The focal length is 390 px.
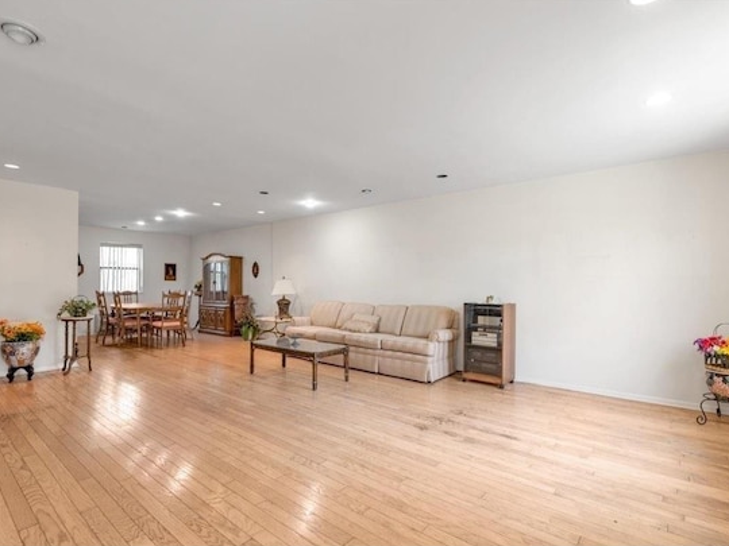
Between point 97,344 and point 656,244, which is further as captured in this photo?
point 97,344

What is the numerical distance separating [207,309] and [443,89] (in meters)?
8.29

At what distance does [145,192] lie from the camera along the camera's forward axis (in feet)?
18.4

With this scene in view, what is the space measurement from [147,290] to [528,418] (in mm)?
9577

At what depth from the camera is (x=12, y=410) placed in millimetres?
3612

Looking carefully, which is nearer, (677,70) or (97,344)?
(677,70)

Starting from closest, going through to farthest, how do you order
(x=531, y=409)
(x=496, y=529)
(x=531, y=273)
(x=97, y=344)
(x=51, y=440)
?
(x=496, y=529) < (x=51, y=440) < (x=531, y=409) < (x=531, y=273) < (x=97, y=344)

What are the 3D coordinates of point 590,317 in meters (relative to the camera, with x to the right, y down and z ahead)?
(2.61, 0.51, 4.53)

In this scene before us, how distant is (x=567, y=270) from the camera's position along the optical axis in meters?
4.70

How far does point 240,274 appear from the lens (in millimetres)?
9155

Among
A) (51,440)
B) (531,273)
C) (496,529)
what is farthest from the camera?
(531,273)

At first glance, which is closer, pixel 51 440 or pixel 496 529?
pixel 496 529

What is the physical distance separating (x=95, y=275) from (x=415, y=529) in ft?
32.5

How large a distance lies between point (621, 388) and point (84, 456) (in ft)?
16.6

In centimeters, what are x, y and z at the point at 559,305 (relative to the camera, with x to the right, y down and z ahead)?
(237, 39, 475)

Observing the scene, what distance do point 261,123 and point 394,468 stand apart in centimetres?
280

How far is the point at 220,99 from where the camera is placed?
8.99 feet

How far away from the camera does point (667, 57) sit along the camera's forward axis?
7.37 ft

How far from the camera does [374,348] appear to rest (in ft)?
17.6

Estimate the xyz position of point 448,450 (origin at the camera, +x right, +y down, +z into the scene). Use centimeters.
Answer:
(63, 133, 290)

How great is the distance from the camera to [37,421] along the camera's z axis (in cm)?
334

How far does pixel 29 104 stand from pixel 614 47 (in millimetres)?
3881

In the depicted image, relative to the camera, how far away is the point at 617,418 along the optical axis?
3.66 m
